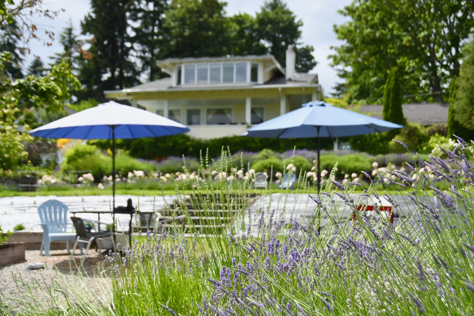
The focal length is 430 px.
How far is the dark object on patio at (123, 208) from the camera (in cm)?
673.4
